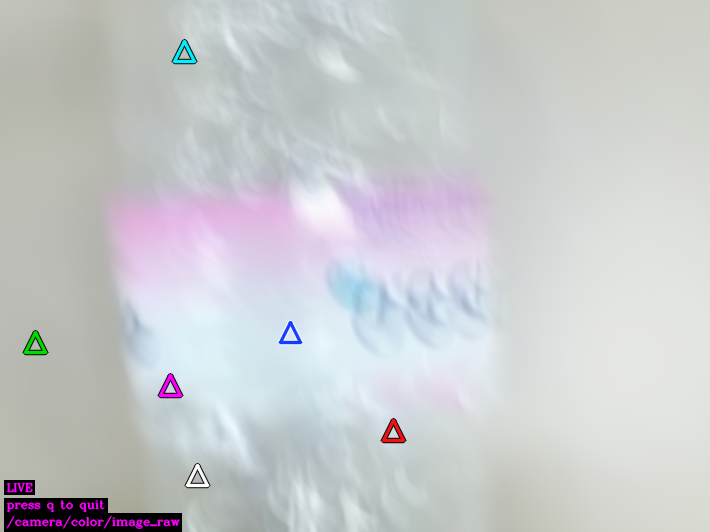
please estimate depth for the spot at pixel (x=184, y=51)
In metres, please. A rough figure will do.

Approximately 0.13 m

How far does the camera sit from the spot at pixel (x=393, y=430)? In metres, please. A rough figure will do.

Approximately 0.13 m

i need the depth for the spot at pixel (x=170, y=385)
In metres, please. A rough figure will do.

Approximately 0.13 m

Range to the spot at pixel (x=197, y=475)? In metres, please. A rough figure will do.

Approximately 0.13 m

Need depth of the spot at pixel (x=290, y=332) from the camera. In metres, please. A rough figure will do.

Approximately 0.13 m

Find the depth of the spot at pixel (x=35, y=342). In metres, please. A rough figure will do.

Approximately 0.17 m

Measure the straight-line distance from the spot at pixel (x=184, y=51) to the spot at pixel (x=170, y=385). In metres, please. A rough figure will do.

Approximately 0.05 m

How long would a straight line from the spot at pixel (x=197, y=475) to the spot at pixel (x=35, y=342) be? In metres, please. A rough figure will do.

Approximately 0.05 m

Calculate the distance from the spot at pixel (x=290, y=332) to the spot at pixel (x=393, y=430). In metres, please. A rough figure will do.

Approximately 0.02 m

